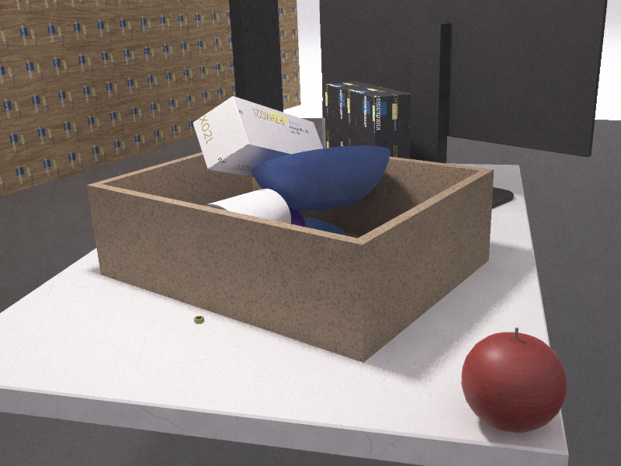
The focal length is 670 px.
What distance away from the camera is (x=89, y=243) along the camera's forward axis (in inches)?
108.65

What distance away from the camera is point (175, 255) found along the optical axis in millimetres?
765

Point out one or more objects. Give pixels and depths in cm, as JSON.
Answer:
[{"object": "bowl", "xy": [324, 175], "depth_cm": 77.8}, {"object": "monitor", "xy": [475, 68], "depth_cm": 100.5}, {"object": "box", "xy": [251, 136], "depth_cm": 78.6}]

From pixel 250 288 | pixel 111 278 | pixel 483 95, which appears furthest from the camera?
pixel 483 95

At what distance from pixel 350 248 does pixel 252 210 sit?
177 mm

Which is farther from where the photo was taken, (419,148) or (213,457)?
(213,457)

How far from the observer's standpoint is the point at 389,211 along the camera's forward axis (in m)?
0.920

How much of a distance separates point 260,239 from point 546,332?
0.304 metres

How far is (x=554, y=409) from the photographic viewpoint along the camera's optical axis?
50.5 cm

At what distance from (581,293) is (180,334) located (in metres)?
1.756

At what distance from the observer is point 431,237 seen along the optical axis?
71.5 centimetres

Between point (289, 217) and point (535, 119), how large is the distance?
1.327 ft

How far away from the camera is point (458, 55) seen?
102.1cm

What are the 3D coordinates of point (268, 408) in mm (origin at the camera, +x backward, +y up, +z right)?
(-577, -150, -36)

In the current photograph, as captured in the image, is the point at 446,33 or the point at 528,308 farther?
the point at 446,33

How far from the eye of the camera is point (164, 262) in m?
0.781

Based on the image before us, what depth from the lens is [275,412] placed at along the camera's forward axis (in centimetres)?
57.0

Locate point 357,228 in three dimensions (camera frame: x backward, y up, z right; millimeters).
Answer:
(-961, 6, 67)
